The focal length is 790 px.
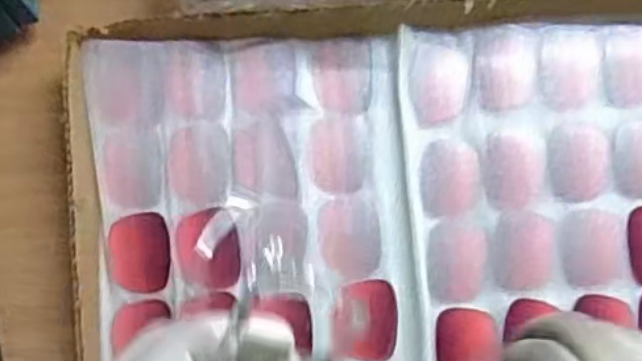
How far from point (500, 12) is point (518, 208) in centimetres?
12.0

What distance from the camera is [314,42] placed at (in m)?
0.515

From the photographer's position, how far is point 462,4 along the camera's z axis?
1.593 feet

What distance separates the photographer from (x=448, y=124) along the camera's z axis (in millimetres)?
500

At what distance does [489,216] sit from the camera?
0.489 meters

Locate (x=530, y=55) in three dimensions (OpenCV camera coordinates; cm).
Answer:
(13.2, -7.7, 50.0)

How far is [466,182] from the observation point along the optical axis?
0.493m

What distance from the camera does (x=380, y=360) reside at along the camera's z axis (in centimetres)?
47.4

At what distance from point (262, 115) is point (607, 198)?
0.221m

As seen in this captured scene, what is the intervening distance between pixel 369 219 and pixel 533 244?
10.3cm

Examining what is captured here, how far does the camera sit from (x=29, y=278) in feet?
1.628

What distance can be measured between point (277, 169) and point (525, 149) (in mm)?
155

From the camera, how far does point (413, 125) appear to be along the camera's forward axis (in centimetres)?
49.8

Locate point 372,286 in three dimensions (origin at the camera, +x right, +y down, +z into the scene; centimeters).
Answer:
(3.2, 6.6, 48.3)

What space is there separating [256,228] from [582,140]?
0.210m

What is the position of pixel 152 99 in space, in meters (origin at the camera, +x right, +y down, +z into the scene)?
(-0.105, -0.050, 0.502)

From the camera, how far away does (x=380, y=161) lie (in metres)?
0.496

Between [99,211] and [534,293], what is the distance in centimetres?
27.2
